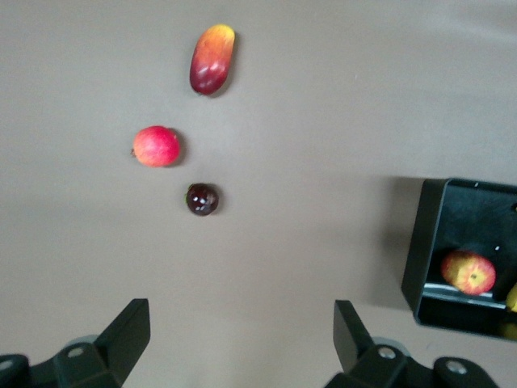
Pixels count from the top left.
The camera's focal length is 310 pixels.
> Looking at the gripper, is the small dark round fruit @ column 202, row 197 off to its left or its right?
Left.
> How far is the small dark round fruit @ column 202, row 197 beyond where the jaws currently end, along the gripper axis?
Around 15.8 inches.
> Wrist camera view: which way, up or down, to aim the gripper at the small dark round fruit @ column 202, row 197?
Up.
